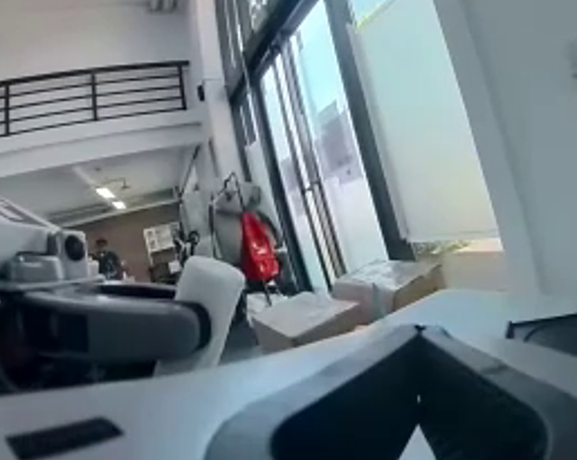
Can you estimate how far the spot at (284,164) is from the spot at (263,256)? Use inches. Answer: 31.7 in
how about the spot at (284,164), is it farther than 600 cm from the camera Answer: no
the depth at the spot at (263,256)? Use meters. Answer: 3.059 m
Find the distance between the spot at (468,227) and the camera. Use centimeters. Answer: 132.0 cm
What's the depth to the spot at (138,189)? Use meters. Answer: 6.084 m
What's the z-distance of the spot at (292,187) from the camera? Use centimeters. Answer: 293.5 cm
